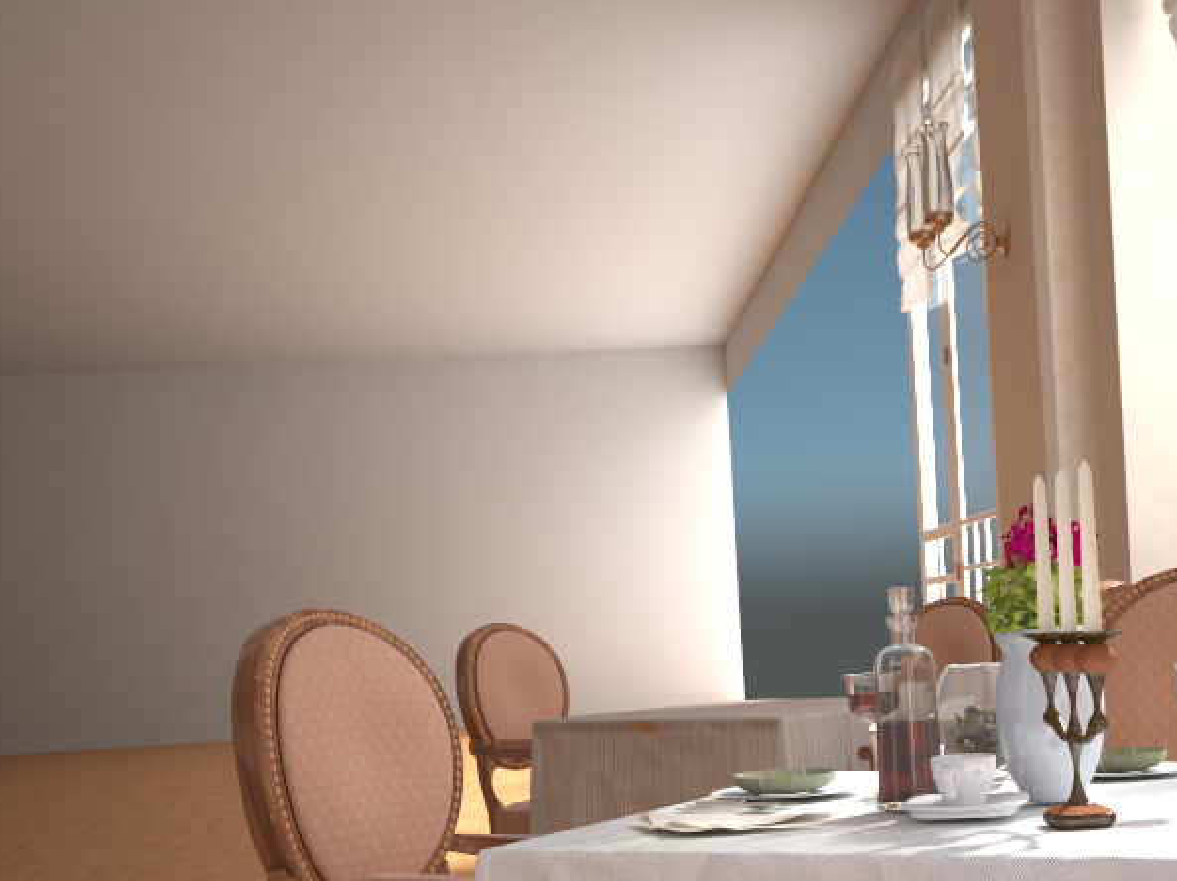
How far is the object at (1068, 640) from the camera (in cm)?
156.3
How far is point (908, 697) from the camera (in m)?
1.73
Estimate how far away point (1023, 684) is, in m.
1.69
